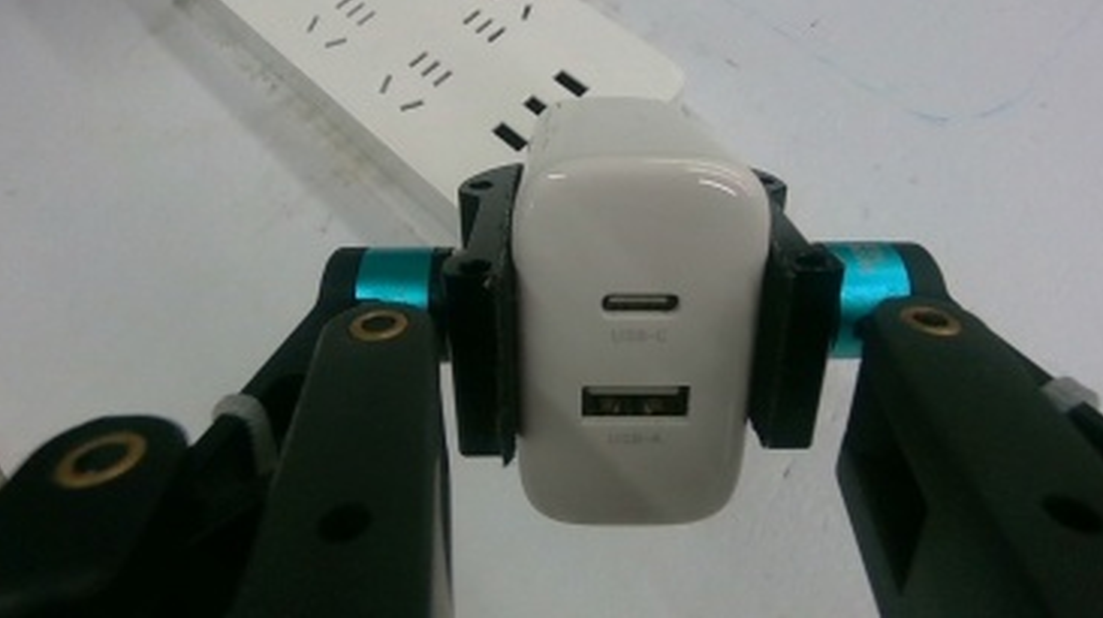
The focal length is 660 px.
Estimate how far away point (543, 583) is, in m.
0.180
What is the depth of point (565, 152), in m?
0.086
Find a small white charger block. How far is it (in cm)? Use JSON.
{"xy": [640, 209], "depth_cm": 8.4}
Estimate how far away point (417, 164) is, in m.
0.207
